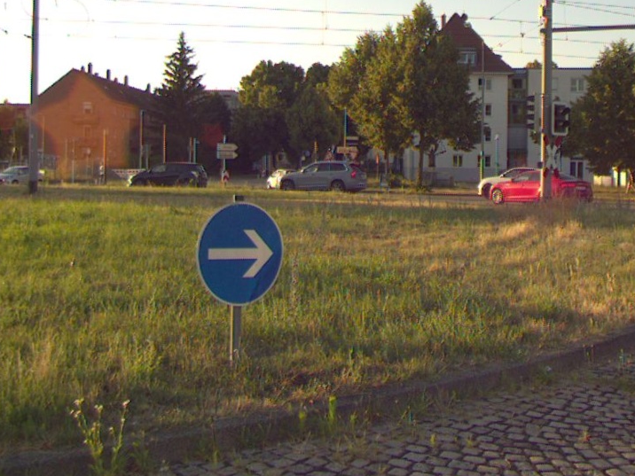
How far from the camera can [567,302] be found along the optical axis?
758 cm

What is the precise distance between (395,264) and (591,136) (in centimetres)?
5381

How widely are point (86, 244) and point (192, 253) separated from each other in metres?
5.40

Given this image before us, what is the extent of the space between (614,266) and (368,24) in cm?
6208

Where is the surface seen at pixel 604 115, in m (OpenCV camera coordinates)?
(19.33, -7.90, 57.86)

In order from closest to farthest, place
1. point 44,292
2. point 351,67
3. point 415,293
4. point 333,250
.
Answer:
1. point 44,292
2. point 415,293
3. point 333,250
4. point 351,67

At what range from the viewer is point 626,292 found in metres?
8.08

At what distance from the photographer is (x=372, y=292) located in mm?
7620

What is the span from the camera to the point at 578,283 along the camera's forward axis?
28.8ft

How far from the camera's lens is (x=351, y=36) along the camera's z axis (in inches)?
2712

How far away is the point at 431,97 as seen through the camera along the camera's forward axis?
5532 centimetres

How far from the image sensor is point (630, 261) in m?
10.7

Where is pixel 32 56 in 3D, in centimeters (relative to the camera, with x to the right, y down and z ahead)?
(-1083, -665, 3303)

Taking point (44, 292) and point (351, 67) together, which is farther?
point (351, 67)

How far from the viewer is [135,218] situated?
13876 mm

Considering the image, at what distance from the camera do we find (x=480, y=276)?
8554 millimetres

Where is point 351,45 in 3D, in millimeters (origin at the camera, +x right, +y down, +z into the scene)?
(2800, -14896, 69114)

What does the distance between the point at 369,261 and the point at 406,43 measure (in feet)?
158

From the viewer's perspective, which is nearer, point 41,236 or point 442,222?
point 41,236

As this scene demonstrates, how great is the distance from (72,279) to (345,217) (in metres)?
9.15

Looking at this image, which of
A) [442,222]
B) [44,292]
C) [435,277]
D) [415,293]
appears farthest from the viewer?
[442,222]

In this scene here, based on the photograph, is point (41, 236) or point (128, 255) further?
point (41, 236)

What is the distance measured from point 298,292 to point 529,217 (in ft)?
35.2
